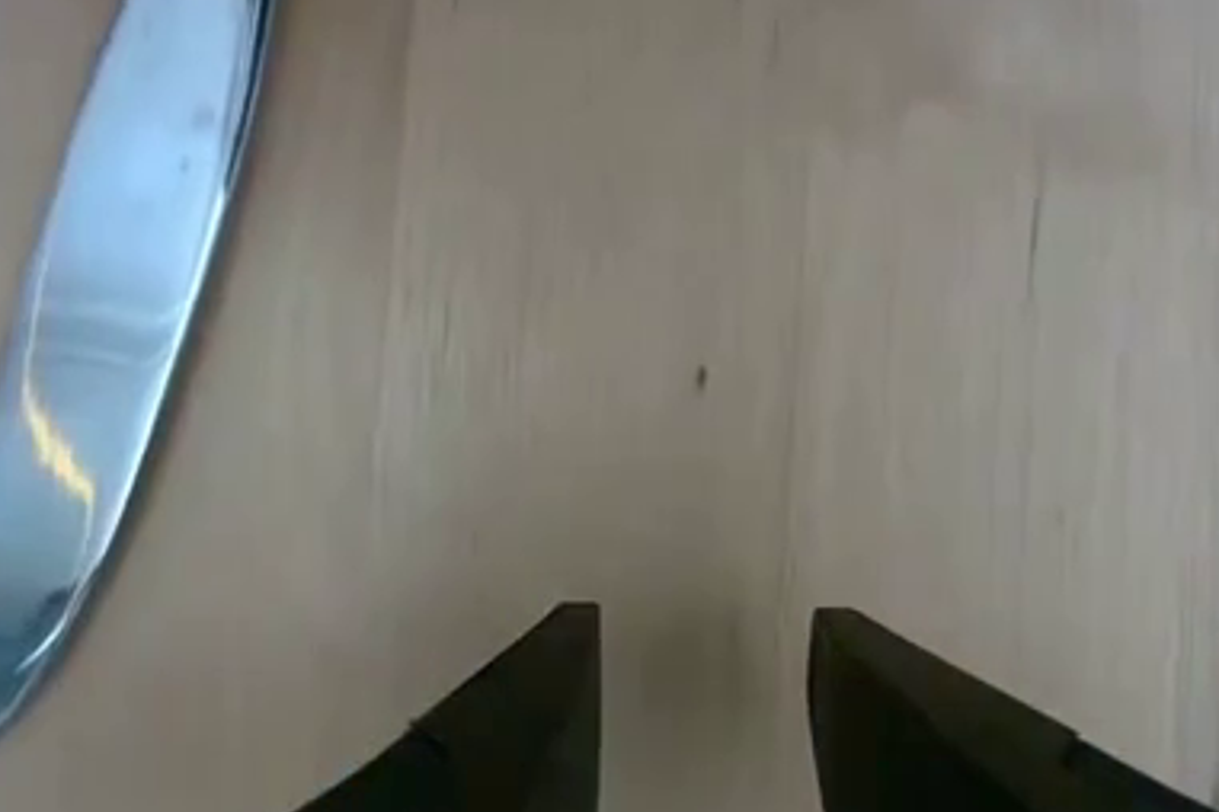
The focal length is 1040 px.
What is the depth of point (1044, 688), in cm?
11.7
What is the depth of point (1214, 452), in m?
0.120
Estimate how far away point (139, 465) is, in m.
0.113
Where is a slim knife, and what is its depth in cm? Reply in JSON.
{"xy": [155, 158], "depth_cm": 11.3}
